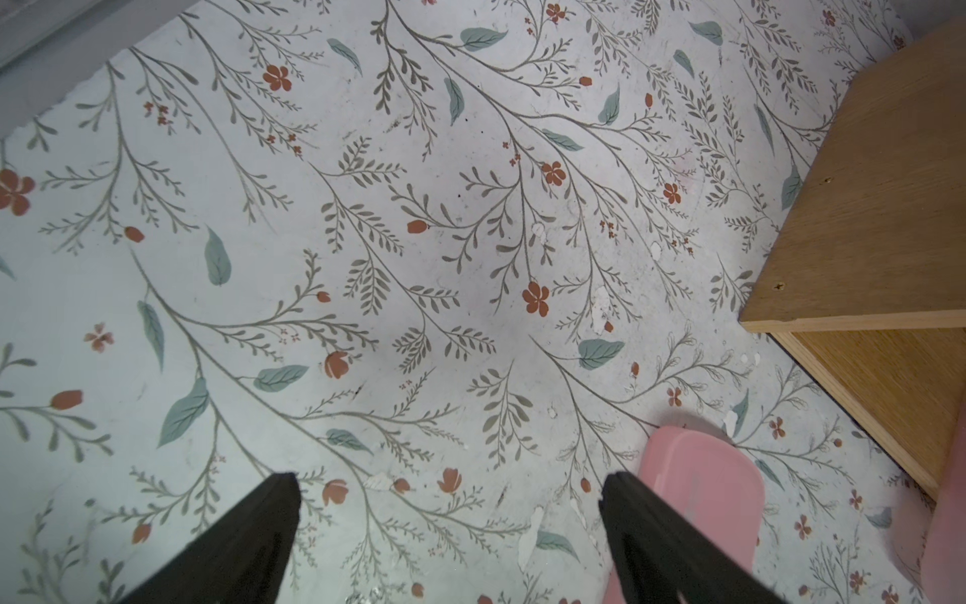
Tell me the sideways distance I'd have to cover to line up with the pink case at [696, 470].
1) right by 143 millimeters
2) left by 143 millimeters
1
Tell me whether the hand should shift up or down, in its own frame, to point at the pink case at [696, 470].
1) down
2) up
1
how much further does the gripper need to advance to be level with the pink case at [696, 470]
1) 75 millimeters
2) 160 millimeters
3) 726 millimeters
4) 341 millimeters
1
